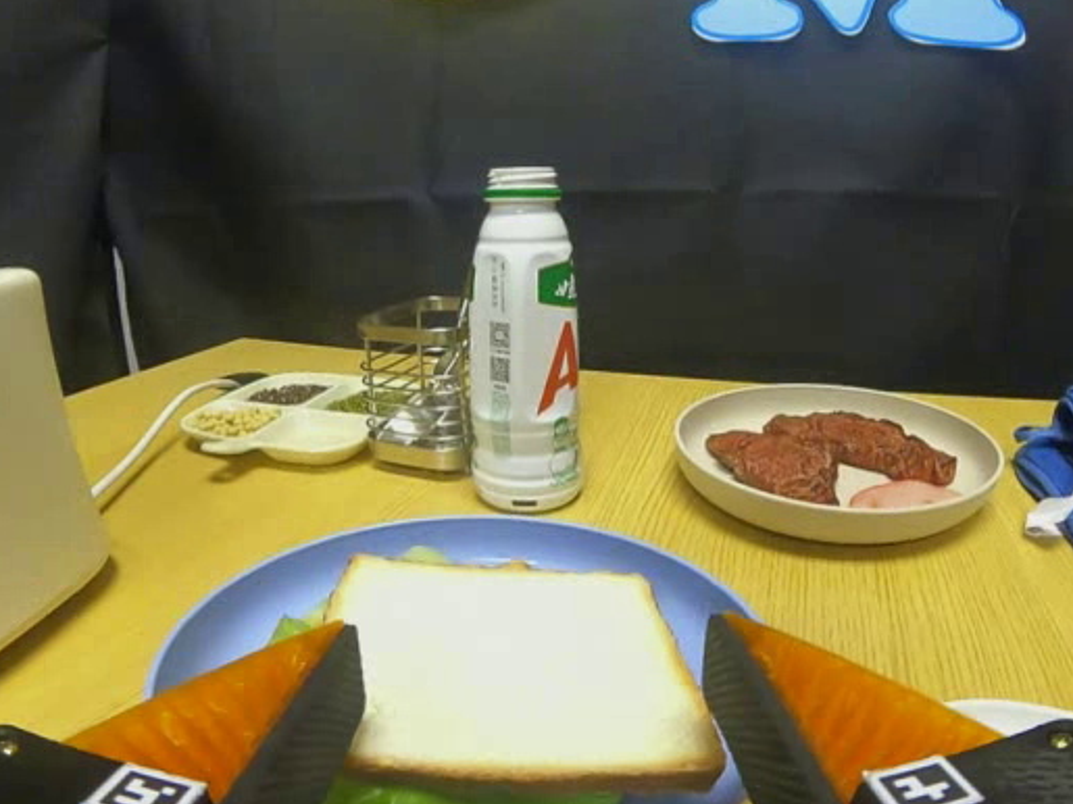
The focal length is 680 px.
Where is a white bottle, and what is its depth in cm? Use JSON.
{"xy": [526, 346], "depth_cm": 33.9}
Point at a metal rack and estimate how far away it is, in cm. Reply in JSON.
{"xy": [415, 382], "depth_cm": 42.0}
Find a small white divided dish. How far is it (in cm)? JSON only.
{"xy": [273, 419], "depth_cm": 47.1}
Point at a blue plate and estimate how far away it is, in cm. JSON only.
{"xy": [219, 638], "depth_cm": 21.0}
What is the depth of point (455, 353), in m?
0.412
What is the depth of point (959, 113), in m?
0.546
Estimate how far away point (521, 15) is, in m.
0.660
